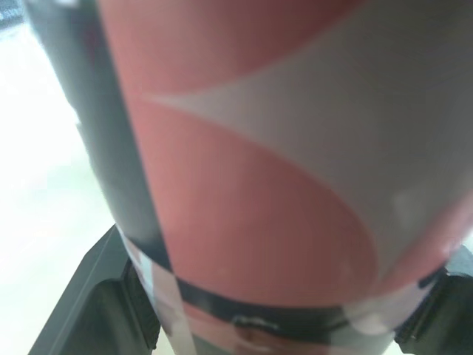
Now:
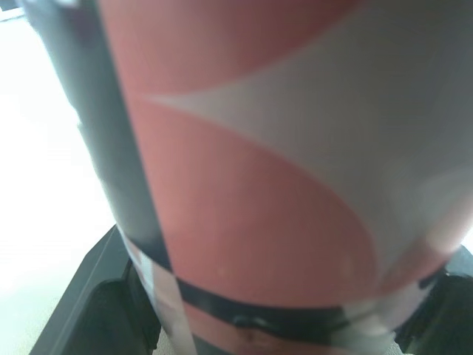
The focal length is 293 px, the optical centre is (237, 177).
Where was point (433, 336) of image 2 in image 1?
on the gripper
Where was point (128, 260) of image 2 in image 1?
on the gripper
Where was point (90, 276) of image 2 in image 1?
on the gripper
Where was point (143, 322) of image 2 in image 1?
on the gripper
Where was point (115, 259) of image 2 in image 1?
on the gripper
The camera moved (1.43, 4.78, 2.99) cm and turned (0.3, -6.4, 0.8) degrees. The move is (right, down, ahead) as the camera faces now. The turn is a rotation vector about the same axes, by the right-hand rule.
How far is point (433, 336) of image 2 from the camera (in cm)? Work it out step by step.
In image 1: it moves with the camera, so can't triangulate
Depth ≈ 6.1 cm
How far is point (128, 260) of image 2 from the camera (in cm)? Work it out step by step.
In image 1: it moves with the camera, so can't triangulate
Depth ≈ 6.3 cm
